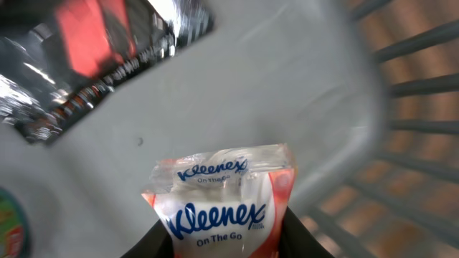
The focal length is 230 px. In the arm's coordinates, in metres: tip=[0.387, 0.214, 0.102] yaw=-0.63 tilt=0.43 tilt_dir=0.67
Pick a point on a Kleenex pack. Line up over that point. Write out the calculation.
Kleenex pack: pixel (219, 214)
Where the gripper would land: (227, 211)
Gap right in the picture ≈ -0.005 m
Gap up in the picture ≈ 0.011 m
Picture right, in the arm's axes = (cos(yaw), sin(yaw)) = (cos(-0.63), sin(-0.63)) = (0.808, -0.589)
Picture up, in the arm's axes = (-sin(yaw), cos(yaw)) = (0.589, 0.808)
Move = gap right · picture right + gap up · picture up = -0.005 · (0.808, -0.589) + 0.011 · (0.589, 0.808) = (0.002, 0.012) m
Target = tip + move = (0.387, 0.214) + (0.002, 0.012) = (0.389, 0.226) m
Distance to move = √(0.002² + 0.012²) = 0.012 m
Lined up already (within 0.02 m)? 0.012 < 0.02, so yes
